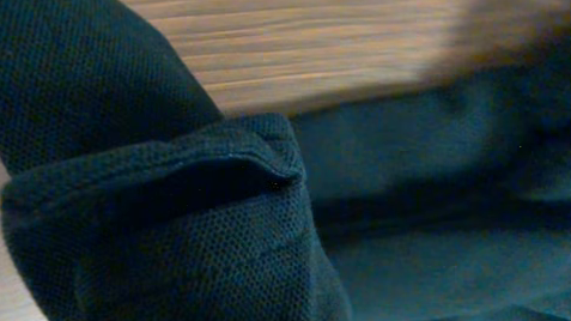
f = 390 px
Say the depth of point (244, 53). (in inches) Somewhere near 7.4 inches.
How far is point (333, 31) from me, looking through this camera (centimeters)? Point (333, 31) sits about 19.5 centimeters away.
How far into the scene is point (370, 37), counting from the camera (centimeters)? Point (370, 37) sits about 19.9 centimeters away.
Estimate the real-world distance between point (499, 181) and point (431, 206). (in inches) Approximately 1.4 inches.
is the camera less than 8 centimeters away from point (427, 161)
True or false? false
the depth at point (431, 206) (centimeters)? Its depth is about 19.6 centimeters.
